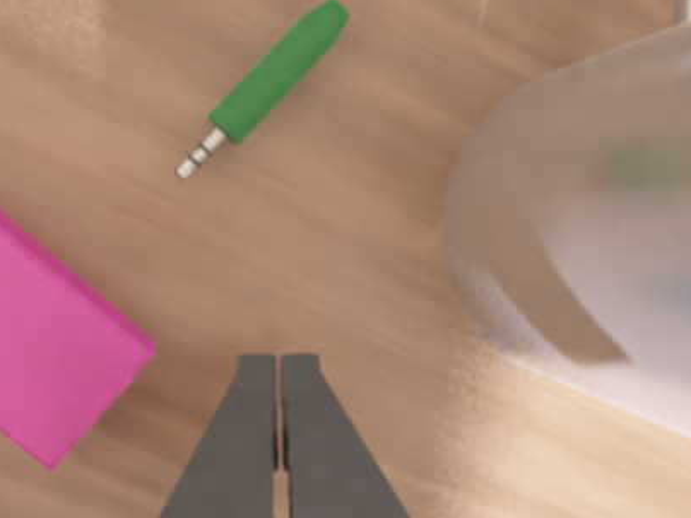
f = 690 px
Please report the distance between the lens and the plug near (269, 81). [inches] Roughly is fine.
about 6 in

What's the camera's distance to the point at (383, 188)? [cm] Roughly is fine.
about 16 cm

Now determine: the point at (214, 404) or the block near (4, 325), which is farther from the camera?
the point at (214, 404)

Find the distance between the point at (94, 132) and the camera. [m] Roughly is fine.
about 0.15 m

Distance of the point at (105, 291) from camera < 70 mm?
no

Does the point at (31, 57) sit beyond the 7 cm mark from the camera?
yes

